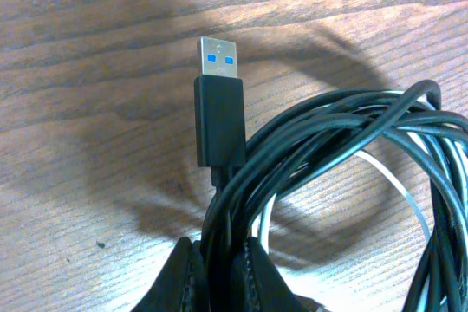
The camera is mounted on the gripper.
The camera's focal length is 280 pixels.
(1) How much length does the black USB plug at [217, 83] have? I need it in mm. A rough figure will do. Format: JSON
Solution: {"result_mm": 47}
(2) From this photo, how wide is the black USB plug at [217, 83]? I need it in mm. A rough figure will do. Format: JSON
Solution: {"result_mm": 17}
